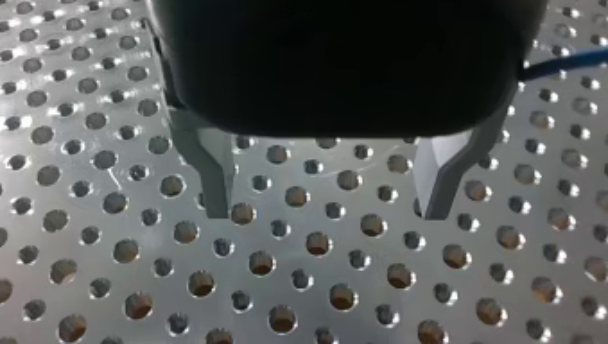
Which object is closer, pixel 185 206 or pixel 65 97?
pixel 185 206

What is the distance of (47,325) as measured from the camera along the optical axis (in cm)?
16.3

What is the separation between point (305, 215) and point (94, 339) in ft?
0.251

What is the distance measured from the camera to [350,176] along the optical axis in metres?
0.198

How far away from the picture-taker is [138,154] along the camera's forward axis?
0.657ft

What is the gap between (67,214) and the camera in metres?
0.185

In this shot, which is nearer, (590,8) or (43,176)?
(43,176)

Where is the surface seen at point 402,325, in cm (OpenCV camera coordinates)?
(3.0, 4.6, 16.5)

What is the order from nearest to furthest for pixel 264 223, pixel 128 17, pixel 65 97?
pixel 264 223, pixel 65 97, pixel 128 17

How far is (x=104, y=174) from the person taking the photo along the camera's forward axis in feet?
0.639

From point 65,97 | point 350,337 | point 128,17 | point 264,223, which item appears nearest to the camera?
point 350,337

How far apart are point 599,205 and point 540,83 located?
58 mm

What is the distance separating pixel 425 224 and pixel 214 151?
0.083 metres

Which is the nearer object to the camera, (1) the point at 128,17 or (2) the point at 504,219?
(2) the point at 504,219

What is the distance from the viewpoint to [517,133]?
0.209m

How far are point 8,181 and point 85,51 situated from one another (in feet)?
0.229

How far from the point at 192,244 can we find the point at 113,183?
3.9 centimetres

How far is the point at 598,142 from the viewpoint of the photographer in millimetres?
207

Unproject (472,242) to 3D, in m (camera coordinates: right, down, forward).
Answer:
(0.056, 0.023, 0.182)

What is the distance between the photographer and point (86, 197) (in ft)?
0.621

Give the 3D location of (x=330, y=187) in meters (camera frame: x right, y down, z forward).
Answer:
(0.010, 0.005, 0.193)

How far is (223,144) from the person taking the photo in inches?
5.64

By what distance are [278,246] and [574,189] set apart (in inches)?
4.19
